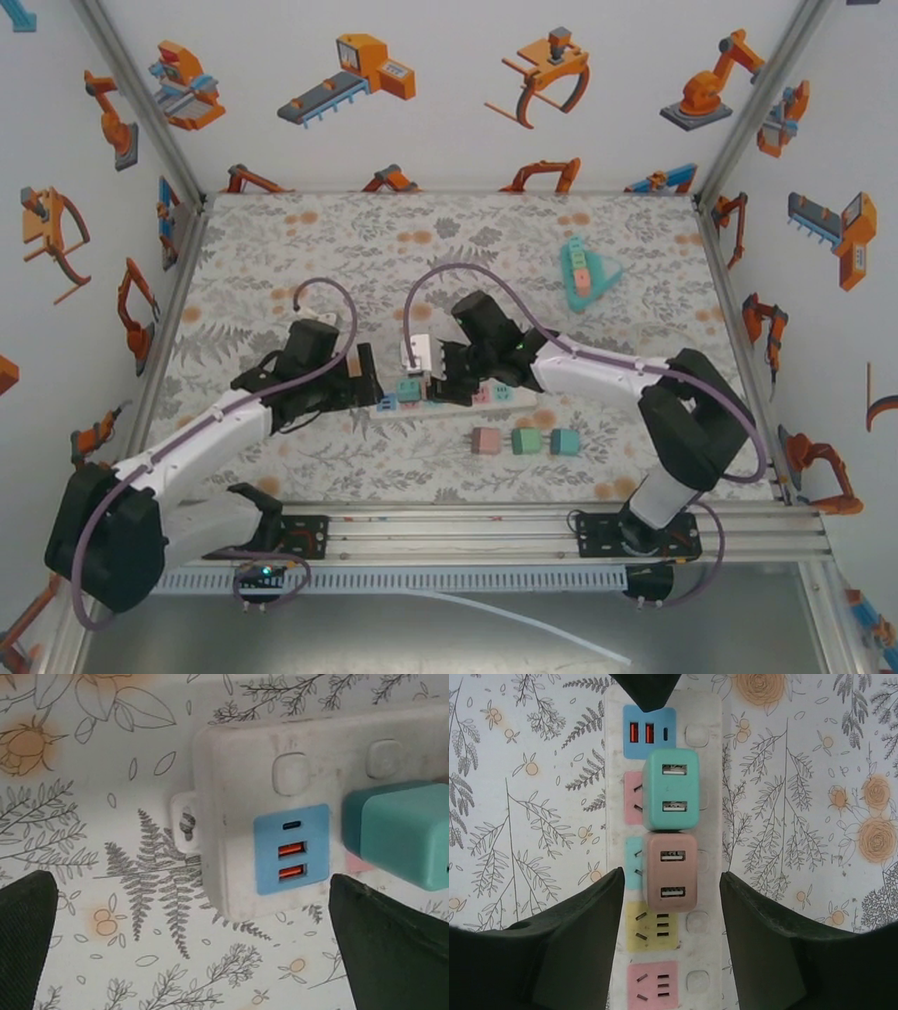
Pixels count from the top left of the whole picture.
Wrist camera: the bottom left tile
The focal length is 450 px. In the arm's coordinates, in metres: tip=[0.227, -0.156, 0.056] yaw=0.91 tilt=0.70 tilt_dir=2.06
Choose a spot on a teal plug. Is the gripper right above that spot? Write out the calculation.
Teal plug: at (431, 835)
Where the gripper would land: (156, 843)
Gap right in the picture ≈ 0.073 m
Gap up in the picture ≈ 0.016 m
Picture right, in the arm's axes = (cos(yaw), sin(yaw)) = (cos(0.91), sin(0.91)) = (0.614, 0.790)
Picture up, in the arm's axes = (-sin(yaw), cos(yaw)) = (-0.790, 0.614)
Move = gap right * picture right + gap up * picture up = 0.073 * (0.614, 0.790) + 0.016 * (-0.790, 0.614) = (0.032, 0.067) m
Goal = tip + move = (0.227, -0.156) + (0.032, 0.067) = (0.259, -0.089) m
Length of the move = sqrt(0.032^2 + 0.067^2) = 0.074 m
Lined up (within 0.02 m)? 0.074 >= 0.02, so no
